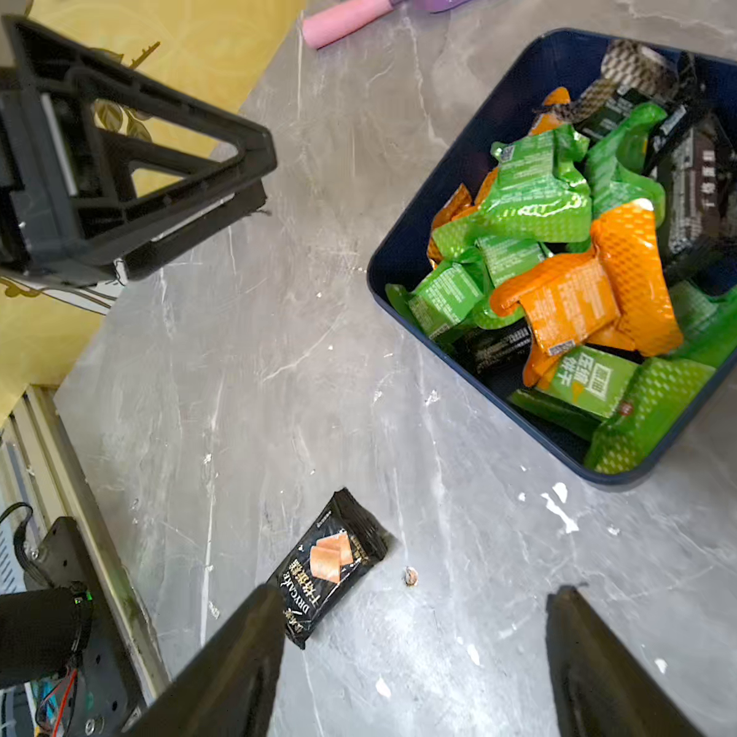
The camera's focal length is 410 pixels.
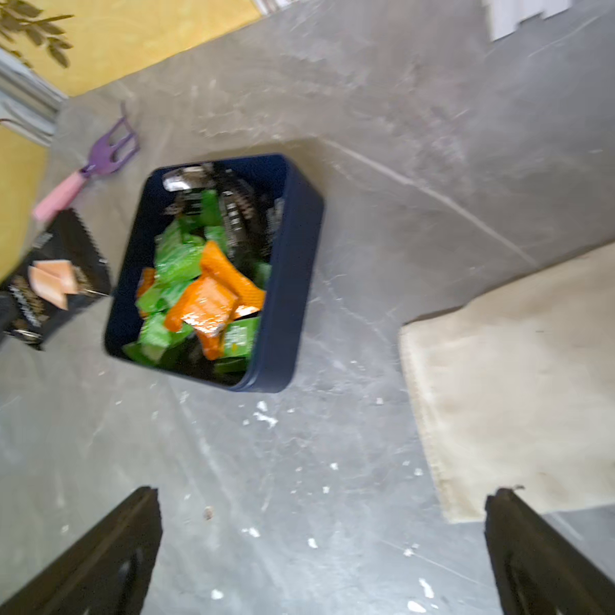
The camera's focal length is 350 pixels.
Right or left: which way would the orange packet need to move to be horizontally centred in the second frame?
right
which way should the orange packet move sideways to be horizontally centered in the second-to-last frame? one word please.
left
